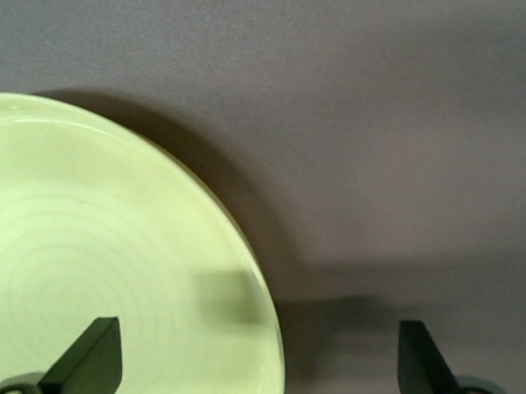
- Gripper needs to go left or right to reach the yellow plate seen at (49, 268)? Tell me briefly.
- Left.
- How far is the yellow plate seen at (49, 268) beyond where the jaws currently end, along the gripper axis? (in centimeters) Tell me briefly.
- Roughly 2.3cm.
